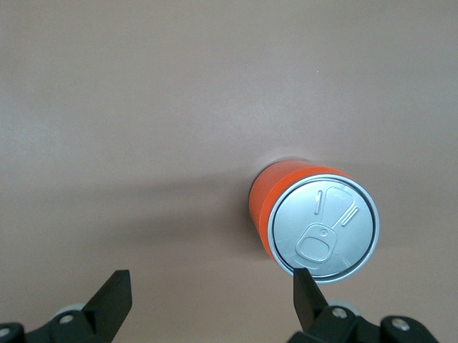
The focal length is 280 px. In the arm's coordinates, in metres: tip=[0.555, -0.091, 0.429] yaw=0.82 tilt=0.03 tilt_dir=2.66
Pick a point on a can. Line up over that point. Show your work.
Can: pixel (314, 218)
Where the gripper would land: (225, 182)
Gap right in the picture: about 0.132 m
Gap up in the picture: about -0.030 m
Picture right, in the arm's axes = (cos(yaw), sin(yaw)) = (cos(0.82), sin(0.82)) = (0.682, 0.731)
Picture up, in the arm's axes = (-sin(yaw), cos(yaw)) = (-0.731, 0.682)
Move = gap right * picture right + gap up * picture up = 0.132 * (0.682, 0.731) + (-0.030) * (-0.731, 0.682) = (0.112, 0.076) m
Target = tip + move = (0.555, -0.091) + (0.112, 0.076) = (0.667, -0.015) m
Length of the move = sqrt(0.112^2 + 0.076^2) = 0.135 m
Lined up to begin with (within 0.02 m)? 0.135 >= 0.02, so no
